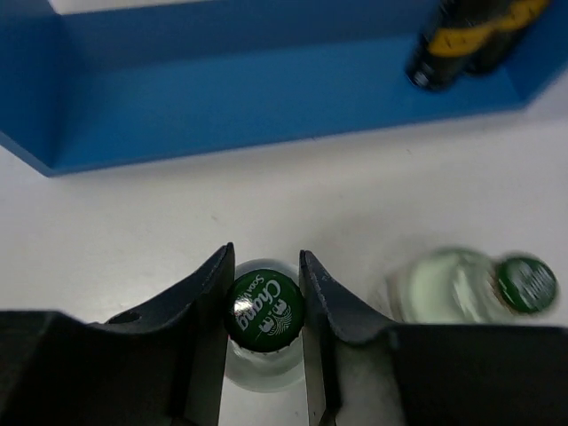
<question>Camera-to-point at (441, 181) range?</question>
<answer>The point at (441, 181) sits about 0.347 meters away.</answer>
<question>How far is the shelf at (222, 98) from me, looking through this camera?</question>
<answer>About 0.361 meters.</answer>
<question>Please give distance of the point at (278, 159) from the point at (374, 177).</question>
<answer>My estimate is 0.097 meters.</answer>
